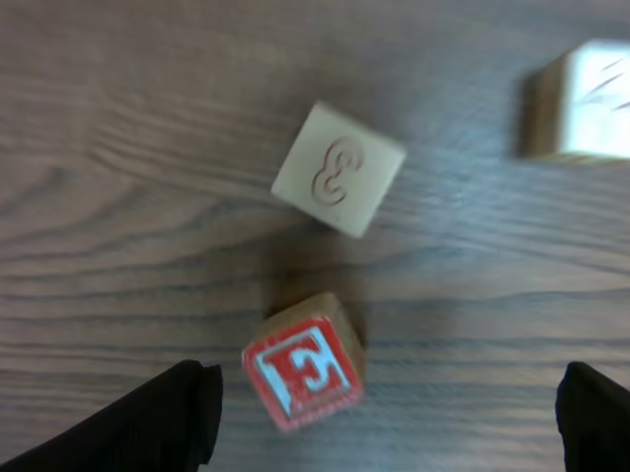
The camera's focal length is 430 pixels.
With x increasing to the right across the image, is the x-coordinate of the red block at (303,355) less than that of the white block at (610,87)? yes
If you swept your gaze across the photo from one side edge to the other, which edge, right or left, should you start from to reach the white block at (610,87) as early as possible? right
